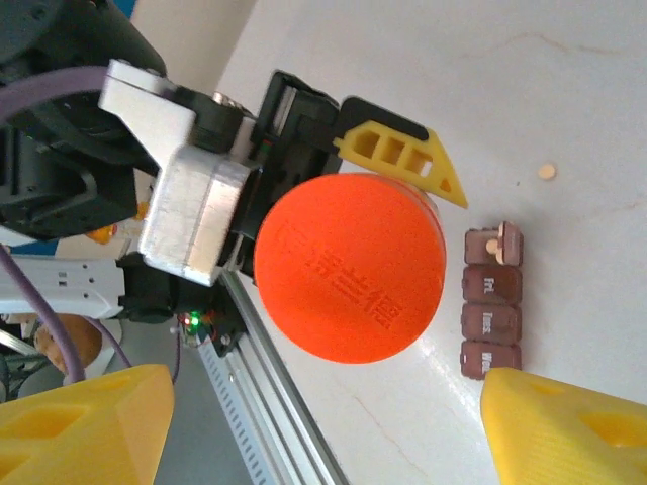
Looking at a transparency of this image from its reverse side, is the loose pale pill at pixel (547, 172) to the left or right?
left
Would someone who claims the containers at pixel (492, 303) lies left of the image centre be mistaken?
yes
